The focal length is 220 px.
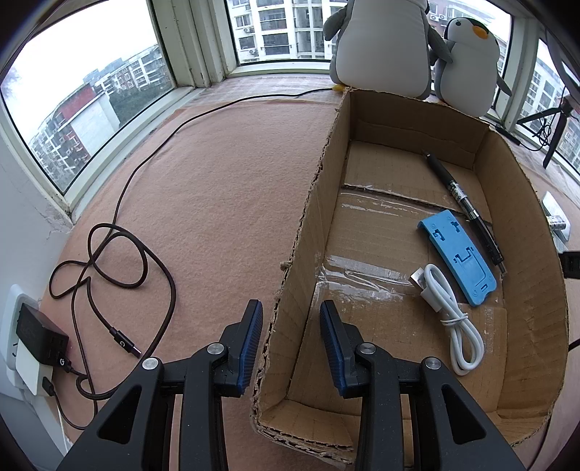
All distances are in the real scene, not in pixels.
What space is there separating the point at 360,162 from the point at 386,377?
0.601 ft

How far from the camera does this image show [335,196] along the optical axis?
16.3cm

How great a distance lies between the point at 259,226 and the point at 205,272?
0.05 m

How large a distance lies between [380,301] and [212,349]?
10.1 cm

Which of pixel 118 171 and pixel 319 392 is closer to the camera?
pixel 319 392

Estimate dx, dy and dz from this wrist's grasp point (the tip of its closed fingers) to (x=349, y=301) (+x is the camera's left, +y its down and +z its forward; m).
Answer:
(-0.036, -0.001, 0.001)

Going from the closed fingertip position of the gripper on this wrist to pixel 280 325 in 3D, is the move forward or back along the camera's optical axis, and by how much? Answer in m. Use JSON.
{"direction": "back", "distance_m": 0.051}

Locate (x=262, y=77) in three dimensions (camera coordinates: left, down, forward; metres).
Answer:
(0.064, -0.376, 0.387)

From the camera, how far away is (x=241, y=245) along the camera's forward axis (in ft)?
0.54

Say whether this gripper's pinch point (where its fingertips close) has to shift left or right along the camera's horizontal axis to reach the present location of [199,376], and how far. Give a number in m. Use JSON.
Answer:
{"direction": "left", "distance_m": 0.031}

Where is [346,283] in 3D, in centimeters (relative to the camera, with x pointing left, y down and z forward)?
(-3.5, 2.3, 13.8)

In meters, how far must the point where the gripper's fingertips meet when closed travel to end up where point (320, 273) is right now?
0.03

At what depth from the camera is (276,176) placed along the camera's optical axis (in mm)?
199

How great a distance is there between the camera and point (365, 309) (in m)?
0.13

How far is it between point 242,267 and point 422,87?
1.276ft

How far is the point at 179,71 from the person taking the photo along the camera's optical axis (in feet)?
1.13

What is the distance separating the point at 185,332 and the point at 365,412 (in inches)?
4.93

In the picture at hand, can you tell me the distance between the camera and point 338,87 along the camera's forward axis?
299 millimetres

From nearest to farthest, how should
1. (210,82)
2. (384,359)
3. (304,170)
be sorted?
(384,359), (304,170), (210,82)

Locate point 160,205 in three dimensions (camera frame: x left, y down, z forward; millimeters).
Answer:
(134, -43, 198)

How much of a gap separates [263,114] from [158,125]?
0.710 ft

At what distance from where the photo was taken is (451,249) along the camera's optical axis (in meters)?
0.13

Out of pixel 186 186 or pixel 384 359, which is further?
pixel 186 186

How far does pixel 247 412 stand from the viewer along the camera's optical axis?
0.10 meters

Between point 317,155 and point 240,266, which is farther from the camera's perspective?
point 317,155

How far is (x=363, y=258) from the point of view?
0.15 meters

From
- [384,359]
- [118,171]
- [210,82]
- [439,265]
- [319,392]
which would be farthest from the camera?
[210,82]
